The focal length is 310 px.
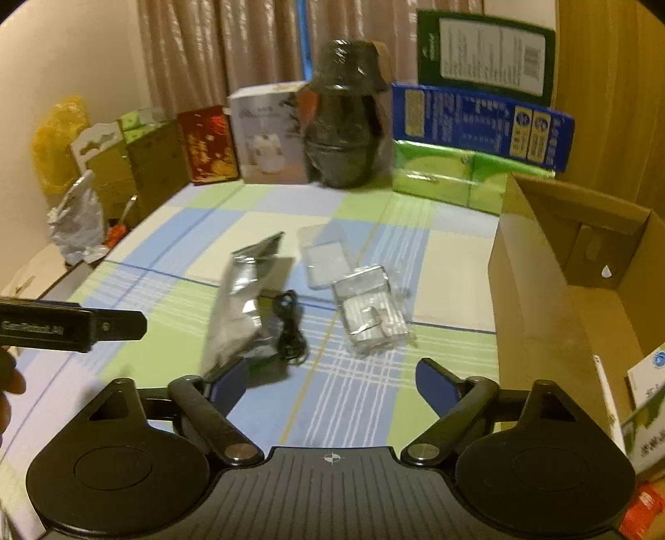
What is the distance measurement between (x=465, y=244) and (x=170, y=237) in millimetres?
448

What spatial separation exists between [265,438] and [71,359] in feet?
0.890

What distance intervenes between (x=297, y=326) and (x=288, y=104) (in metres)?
0.373

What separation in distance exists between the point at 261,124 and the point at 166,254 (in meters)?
0.275

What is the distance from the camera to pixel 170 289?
36.0cm

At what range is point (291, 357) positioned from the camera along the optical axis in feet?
0.897

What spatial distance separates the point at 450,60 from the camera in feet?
1.073

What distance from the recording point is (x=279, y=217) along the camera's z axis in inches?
18.44

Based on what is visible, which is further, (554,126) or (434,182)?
(434,182)

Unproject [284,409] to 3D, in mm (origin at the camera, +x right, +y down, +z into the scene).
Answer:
(-39, 99, 238)

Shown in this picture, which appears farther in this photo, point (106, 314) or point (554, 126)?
point (554, 126)

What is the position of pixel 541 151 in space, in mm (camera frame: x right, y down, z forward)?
(302, -195, 342)

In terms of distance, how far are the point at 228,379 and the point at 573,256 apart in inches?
14.82

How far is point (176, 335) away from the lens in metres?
0.302

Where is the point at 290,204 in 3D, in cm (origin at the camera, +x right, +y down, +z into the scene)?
(-6.8, -13.6, 49.7)

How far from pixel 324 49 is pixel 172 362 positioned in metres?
0.473

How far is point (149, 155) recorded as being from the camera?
3.319ft

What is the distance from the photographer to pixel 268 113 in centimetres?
46.5

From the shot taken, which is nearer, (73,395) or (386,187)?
(73,395)

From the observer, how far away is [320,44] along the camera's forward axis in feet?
3.634

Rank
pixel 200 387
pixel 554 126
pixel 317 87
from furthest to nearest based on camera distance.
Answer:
pixel 317 87 > pixel 554 126 > pixel 200 387

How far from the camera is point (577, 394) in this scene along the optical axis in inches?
4.00

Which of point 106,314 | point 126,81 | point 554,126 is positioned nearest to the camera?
point 106,314
